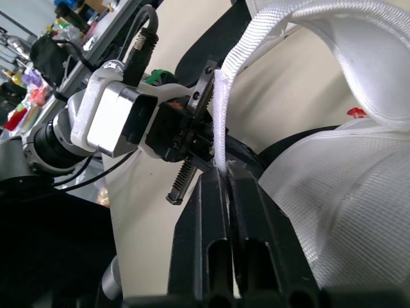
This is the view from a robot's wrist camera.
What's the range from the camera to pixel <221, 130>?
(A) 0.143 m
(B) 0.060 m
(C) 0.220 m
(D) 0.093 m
(D)
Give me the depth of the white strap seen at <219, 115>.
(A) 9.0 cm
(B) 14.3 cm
(A)
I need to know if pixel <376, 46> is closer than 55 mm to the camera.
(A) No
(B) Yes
(A)
